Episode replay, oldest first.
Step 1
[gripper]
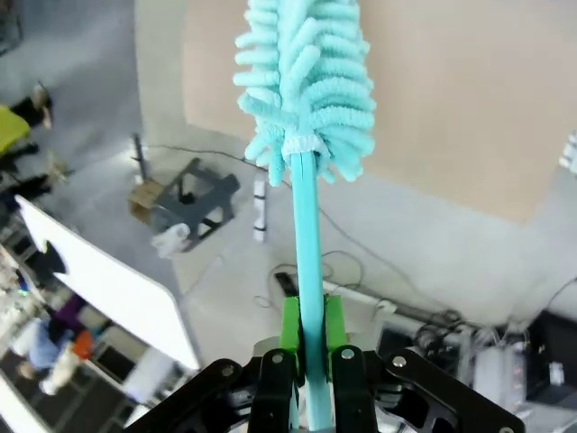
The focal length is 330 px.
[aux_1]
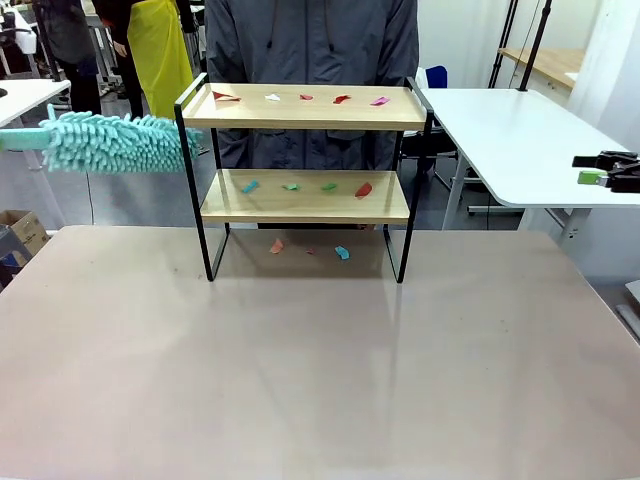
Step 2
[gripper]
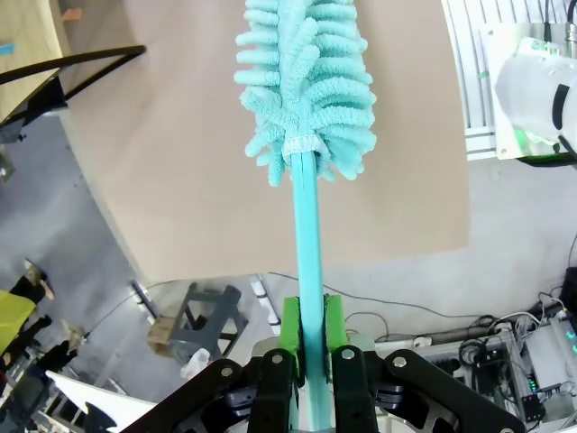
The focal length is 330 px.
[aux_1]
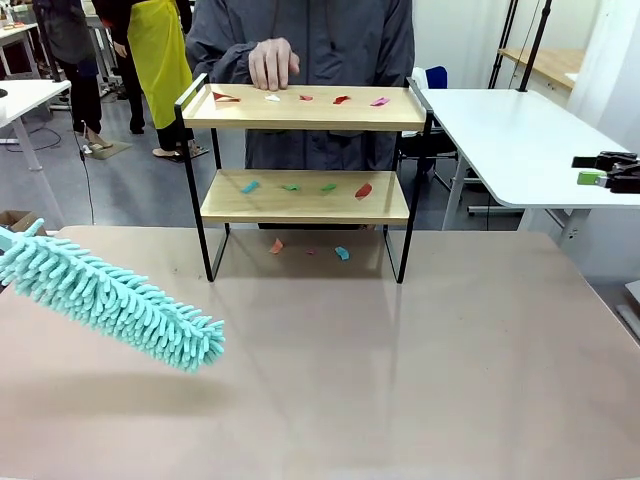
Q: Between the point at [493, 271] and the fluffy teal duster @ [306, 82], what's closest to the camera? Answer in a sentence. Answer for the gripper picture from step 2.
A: Looking at the point at [493, 271] and the fluffy teal duster @ [306, 82], the camera sits closer to the fluffy teal duster @ [306, 82].
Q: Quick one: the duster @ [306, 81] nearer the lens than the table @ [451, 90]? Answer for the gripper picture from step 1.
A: yes
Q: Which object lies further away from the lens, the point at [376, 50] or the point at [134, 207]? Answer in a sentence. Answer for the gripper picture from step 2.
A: Measured from the camera, the farther of the point at [376, 50] and the point at [134, 207] is the point at [134, 207].
